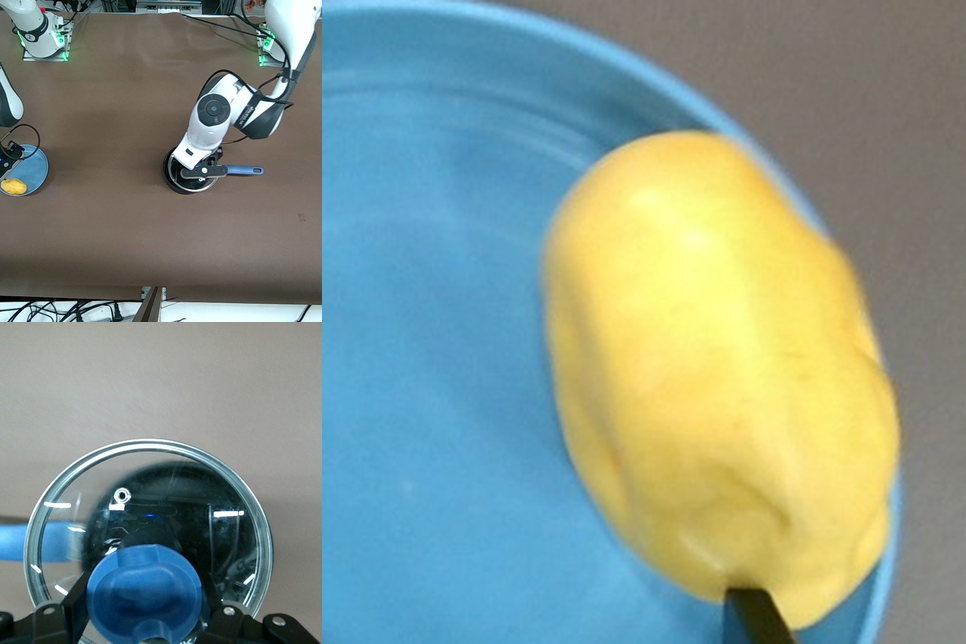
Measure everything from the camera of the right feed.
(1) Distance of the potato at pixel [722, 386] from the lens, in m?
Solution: The camera is 0.140 meters from the potato at pixel [722, 386].
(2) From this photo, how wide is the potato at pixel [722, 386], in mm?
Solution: roughly 60 millimeters
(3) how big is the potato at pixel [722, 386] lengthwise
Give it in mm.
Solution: It's about 88 millimeters long.
